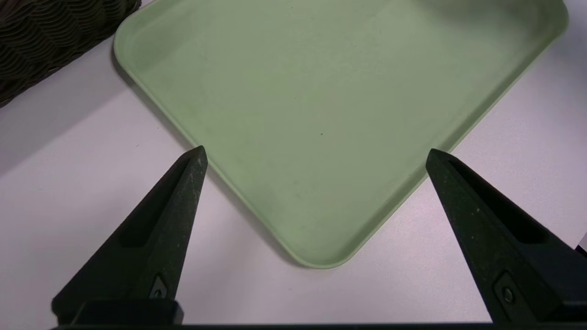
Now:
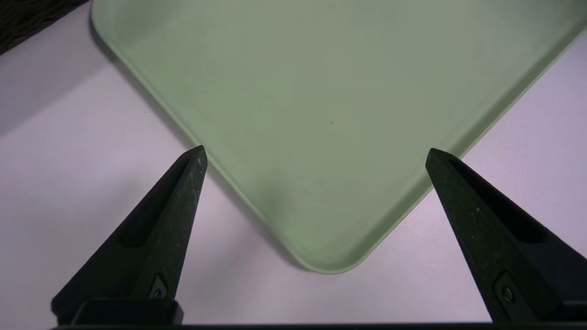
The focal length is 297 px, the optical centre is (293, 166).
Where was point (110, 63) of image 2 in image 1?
[128, 88]
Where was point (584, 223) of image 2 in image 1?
[564, 220]
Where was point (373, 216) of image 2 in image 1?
[361, 216]
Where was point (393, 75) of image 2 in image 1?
[376, 90]
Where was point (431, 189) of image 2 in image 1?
[414, 190]
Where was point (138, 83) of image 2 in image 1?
[151, 103]
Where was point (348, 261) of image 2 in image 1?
[339, 257]
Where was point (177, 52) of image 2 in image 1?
[185, 75]
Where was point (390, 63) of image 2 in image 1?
[373, 79]
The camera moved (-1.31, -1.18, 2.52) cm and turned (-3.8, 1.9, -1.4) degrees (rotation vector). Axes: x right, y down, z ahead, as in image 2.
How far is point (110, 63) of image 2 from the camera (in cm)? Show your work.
In image 1: (128, 88)
Lens distortion: small
With the camera's turn undone = (128, 88) rotated by (3.8, -1.9, 1.4) degrees = (114, 60)
Parallax in x = 114 - 110 = 4 px, too small to triangulate
Depth: about 21.6 cm
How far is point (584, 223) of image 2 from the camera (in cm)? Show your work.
In image 1: (564, 220)
Lens distortion: small
With the camera's turn undone = (564, 220) rotated by (3.8, -1.9, 1.4) degrees = (543, 205)
Parallax in x = 543 - 584 = -41 px
Pixels from centre = 543 - 293 = 250 px
Depth = (focal length * move right - pixels from centre * move ahead) / parallax = (297 * (-1.31) - 250 * 2.52) / (-41) = (-389.07 - 630) / (-41) = -1019.07 / (-41) = 24.9 cm
